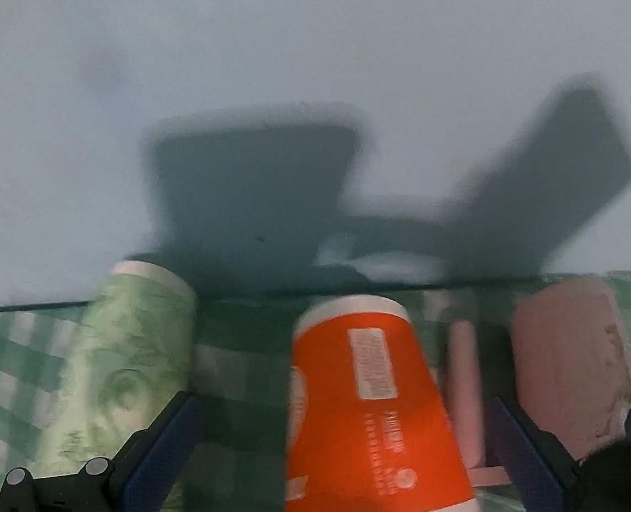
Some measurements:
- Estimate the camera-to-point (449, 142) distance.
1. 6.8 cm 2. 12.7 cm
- 2. 12.7 cm
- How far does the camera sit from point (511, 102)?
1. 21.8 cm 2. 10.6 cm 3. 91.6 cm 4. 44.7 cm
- 2. 10.6 cm
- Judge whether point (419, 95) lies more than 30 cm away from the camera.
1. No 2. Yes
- 1. No
